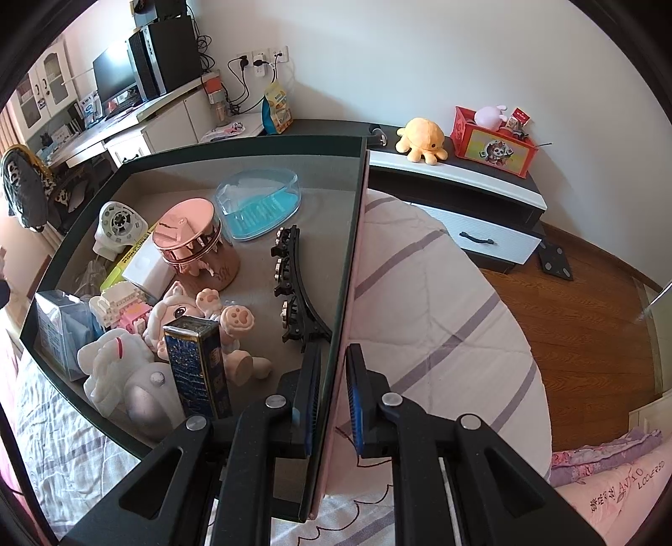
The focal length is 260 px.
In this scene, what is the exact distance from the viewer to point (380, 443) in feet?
0.20

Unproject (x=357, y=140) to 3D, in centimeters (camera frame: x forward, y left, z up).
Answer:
(18.1, -2.1, 11.6)

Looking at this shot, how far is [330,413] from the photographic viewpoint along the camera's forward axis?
0.09m

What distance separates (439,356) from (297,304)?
90 mm

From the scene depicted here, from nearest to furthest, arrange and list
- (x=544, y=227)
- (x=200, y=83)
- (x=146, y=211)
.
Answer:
(x=146, y=211) → (x=200, y=83) → (x=544, y=227)

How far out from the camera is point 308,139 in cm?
18.6

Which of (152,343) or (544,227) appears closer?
(152,343)

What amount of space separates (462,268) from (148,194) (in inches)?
13.40

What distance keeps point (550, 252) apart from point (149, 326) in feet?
5.40

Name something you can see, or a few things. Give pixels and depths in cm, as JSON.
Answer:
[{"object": "blue-and-gold carton", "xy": [197, 370], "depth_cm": 8.8}, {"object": "copper tin", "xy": [189, 239], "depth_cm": 12.9}]

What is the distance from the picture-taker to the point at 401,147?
808mm

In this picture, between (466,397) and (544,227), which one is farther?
(544,227)

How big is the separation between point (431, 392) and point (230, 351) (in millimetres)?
109

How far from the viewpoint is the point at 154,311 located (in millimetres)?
120

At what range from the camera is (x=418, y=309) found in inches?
6.21

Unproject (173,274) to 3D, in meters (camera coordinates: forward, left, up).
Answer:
(0.171, 0.120, 0.010)

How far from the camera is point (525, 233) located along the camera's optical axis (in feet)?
2.63

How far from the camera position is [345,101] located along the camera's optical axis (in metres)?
0.92
